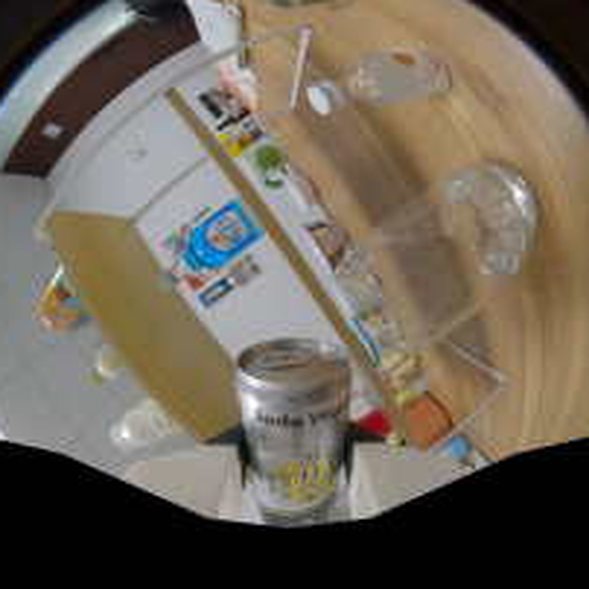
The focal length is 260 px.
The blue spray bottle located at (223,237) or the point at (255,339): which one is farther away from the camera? The point at (255,339)
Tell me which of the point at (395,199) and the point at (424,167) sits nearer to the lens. The point at (424,167)
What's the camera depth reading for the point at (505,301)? Roughly 18.5 cm
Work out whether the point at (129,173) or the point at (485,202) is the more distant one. The point at (129,173)
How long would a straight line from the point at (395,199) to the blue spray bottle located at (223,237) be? Roughly 22.1 cm
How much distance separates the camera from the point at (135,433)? Roughly 21.3 cm
